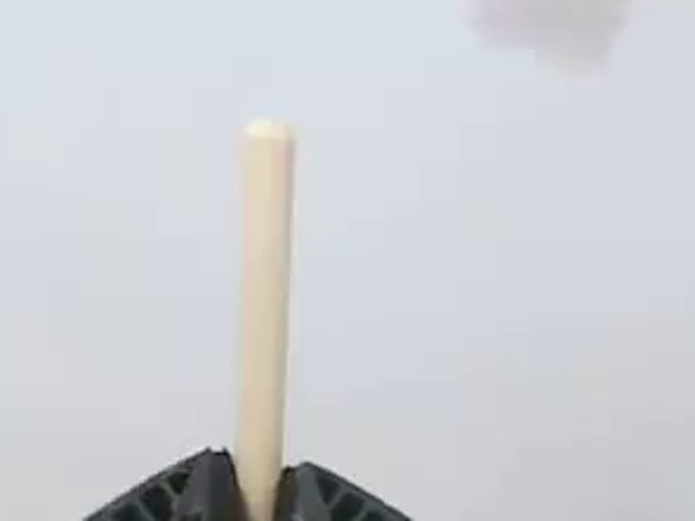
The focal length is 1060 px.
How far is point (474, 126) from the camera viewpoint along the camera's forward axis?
433 mm

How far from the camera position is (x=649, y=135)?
1.392 ft

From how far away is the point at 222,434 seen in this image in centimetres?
49.4

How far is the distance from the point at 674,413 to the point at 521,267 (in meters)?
0.093

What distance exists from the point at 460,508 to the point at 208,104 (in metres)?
0.215

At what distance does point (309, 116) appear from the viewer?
0.441 m

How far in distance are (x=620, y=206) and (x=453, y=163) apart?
70 mm

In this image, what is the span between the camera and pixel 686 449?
1.517ft

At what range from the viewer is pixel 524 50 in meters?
0.421

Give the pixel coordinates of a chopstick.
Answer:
[265,302]

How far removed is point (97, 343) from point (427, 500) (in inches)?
6.66

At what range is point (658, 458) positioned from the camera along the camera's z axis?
46.6cm

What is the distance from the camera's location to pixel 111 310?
1.588 feet

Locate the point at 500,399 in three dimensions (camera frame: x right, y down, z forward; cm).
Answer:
(6.8, 6.1, 46.8)

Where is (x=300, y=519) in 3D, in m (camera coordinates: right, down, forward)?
(-0.005, 0.028, 0.114)
